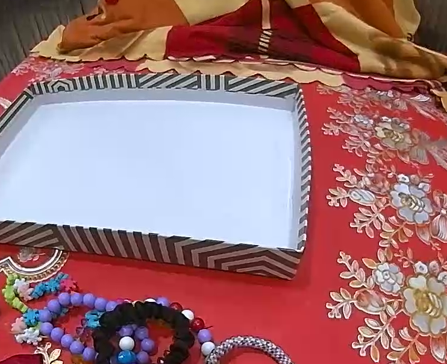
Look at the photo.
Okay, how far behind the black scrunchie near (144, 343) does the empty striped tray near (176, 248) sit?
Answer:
Approximately 1.4 inches.
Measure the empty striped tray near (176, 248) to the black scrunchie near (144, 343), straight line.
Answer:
Approximately 2.7 inches.
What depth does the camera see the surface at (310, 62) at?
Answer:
Approximately 20.3 inches.
